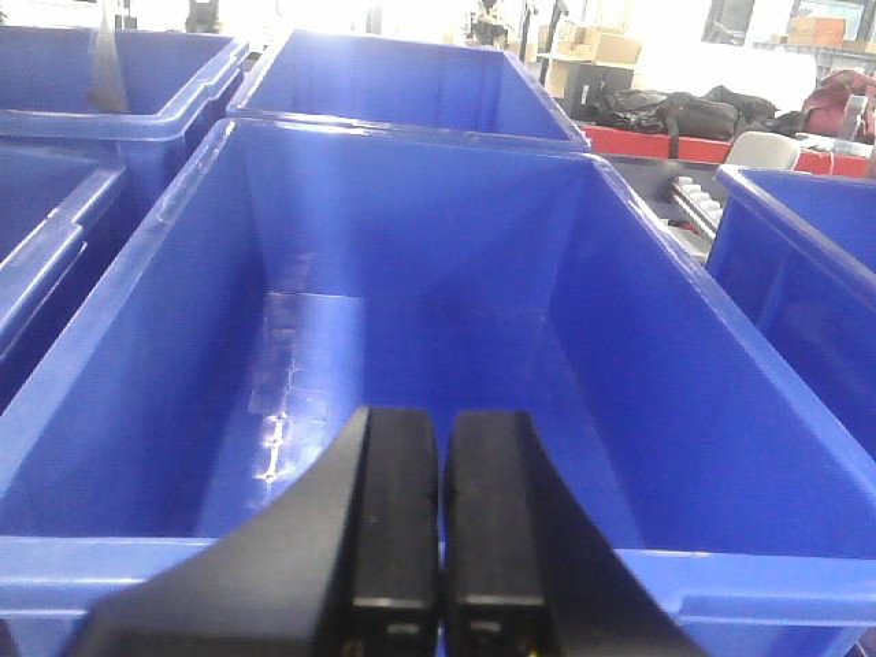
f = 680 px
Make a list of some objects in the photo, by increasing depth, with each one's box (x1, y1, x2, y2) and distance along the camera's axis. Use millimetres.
- blue plastic bin: [0, 145, 136, 411]; 408 mm
- blue plastic bin: [708, 167, 876, 456]; 515 mm
- blue plastic bin: [0, 120, 876, 657]; 650 mm
- blue plastic bin: [0, 27, 248, 216]; 769 mm
- blue plastic bin: [229, 31, 589, 151]; 1000 mm
- white chair: [725, 131, 801, 170]; 2113 mm
- black bag: [657, 92, 746, 159]; 2241 mm

